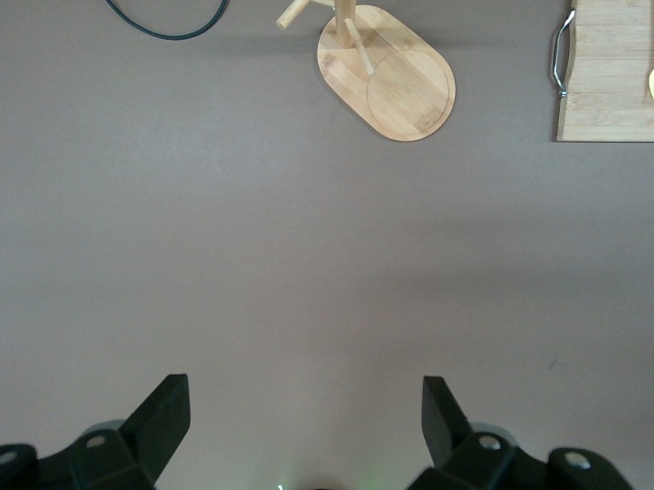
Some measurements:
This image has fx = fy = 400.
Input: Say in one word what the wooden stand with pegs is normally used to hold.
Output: Mugs
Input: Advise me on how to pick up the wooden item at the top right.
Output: Grip it by its metal handle and keep it level in case something is resting on it.
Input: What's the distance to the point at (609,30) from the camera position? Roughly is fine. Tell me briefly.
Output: Roughly 54 centimetres from the viewpoint.
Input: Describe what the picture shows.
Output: Two black gripper fingers point over a mostly empty grey surface, with a pegged wooden stand, a light wooden board or tray with a metal handle, and a loop of dark cable along the top edge.
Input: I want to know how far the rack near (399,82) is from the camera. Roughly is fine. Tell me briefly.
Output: Somewhere near 57 centimetres.
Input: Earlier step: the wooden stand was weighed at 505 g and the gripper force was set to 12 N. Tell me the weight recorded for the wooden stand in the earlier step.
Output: The wooden stand was weighed at 505 g.
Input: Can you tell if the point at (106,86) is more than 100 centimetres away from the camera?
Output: No
